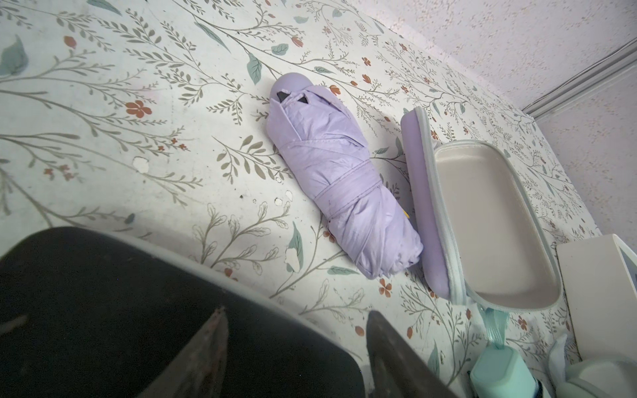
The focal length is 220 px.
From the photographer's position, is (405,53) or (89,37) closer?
(89,37)

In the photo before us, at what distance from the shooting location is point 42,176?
0.373 ft

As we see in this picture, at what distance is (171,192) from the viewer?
5.38 inches

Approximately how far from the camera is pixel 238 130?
0.571 feet

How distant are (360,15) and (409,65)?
109 millimetres

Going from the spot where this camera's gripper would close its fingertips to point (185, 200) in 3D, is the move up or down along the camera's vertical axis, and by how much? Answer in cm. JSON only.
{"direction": "up", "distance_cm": 4.8}

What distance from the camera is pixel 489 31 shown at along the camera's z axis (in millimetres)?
462

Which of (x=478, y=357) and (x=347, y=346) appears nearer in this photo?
(x=347, y=346)

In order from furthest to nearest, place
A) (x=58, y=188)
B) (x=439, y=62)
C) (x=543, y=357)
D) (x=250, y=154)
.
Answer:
(x=439, y=62) > (x=543, y=357) > (x=250, y=154) > (x=58, y=188)

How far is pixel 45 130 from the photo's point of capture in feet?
0.400

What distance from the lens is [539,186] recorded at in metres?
0.417

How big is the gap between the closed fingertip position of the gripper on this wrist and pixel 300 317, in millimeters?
47

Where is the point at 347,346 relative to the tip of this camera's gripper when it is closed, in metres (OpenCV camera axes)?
(0.029, 0.040, 0.049)

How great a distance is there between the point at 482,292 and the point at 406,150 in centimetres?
14.6

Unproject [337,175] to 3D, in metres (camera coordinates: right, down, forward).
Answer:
(0.022, -0.013, 0.140)

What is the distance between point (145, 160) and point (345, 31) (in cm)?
30.7

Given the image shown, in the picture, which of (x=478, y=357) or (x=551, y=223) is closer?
(x=478, y=357)

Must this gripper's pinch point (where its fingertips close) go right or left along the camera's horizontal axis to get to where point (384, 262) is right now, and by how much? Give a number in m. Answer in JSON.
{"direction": "right", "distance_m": 0.051}

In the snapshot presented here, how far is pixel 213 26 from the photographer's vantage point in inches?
8.17

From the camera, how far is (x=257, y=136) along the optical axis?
0.179 metres

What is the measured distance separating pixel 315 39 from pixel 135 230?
10.65 inches

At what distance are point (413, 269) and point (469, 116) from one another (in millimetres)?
334

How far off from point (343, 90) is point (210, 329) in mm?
249

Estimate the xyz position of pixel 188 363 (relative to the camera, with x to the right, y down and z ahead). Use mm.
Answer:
(-34, 46, 66)

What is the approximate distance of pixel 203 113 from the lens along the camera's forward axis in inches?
6.58

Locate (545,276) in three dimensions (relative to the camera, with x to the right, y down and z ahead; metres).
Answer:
(0.230, 0.070, 0.210)

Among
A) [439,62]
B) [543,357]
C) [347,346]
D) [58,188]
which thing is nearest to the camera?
[58,188]
